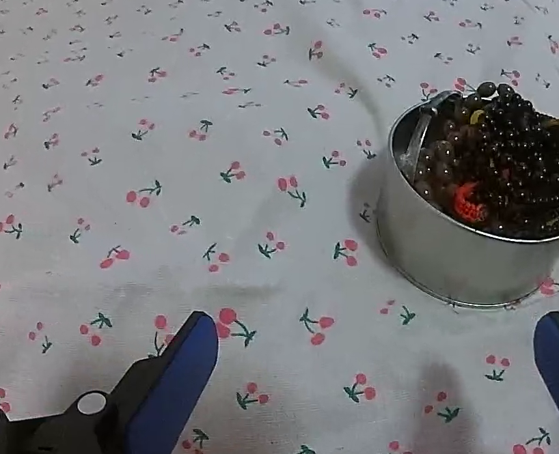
Input: Find the distance between the surface at (162, 300) and the camera.
Output: 16.1cm.
Input: What is the depth value of the round metal tin seen at (459, 251)?
Output: 14.9cm.
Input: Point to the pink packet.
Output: This image doesn't seem to have a pink packet in it.
Input: Find the cherry-print bedsheet and give the pixel.
Output: (102, 166)
